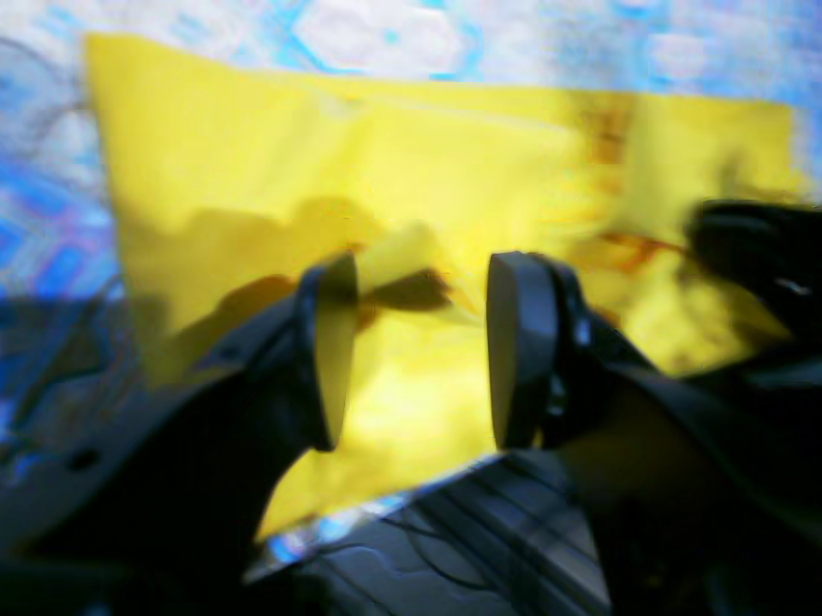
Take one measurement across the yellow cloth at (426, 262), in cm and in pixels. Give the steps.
True size: about 18.9 cm
Edge pixels: (403, 488), (446, 83)
Size in pixels = sqrt((446 - 403)^2 + (488 - 83)^2) = 407 px
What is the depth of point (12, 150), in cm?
13.5
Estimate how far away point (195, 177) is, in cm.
15.1
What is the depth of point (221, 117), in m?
0.15
